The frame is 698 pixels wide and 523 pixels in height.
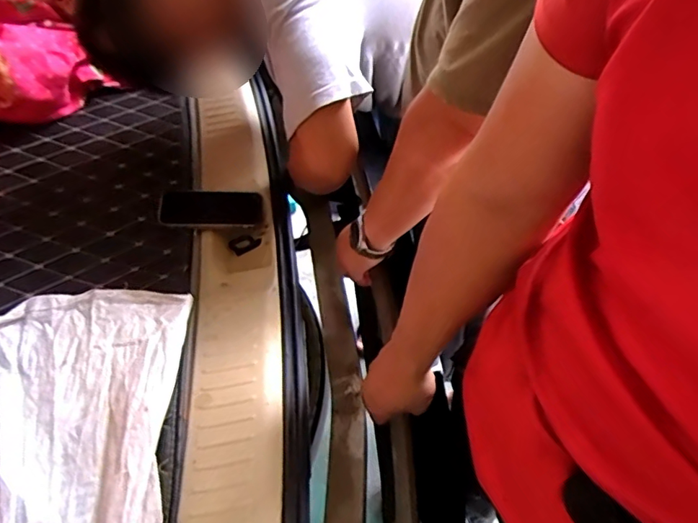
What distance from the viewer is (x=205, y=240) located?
2.554ft

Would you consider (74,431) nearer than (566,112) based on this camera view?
No

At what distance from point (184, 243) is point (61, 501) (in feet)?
1.119

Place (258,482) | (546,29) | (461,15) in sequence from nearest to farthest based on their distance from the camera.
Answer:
(546,29)
(461,15)
(258,482)

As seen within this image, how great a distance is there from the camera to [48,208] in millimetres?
793

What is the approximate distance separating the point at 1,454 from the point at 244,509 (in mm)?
255

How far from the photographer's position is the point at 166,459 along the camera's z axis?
57.8 centimetres

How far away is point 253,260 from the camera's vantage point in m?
0.791

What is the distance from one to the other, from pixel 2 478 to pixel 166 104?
66.4cm

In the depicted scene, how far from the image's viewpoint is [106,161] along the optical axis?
868 mm

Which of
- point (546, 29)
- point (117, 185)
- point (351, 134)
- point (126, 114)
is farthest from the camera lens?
point (126, 114)

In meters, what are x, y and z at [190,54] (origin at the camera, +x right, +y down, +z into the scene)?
(-0.237, -0.313, 0.778)

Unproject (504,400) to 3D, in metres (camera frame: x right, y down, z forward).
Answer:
(0.114, 0.101, 0.376)

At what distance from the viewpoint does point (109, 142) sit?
2.957 ft

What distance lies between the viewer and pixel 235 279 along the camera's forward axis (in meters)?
0.753

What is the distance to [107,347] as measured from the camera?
2.068 ft

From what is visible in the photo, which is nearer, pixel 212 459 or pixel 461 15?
pixel 461 15

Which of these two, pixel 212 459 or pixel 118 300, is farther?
pixel 118 300

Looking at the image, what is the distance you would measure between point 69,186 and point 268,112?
0.355 metres

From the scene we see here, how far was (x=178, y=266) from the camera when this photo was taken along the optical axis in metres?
0.730

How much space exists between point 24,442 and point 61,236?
0.298 m

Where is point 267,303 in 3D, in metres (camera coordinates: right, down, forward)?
(-0.109, 0.056, 0.721)

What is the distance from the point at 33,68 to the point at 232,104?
31.2 cm
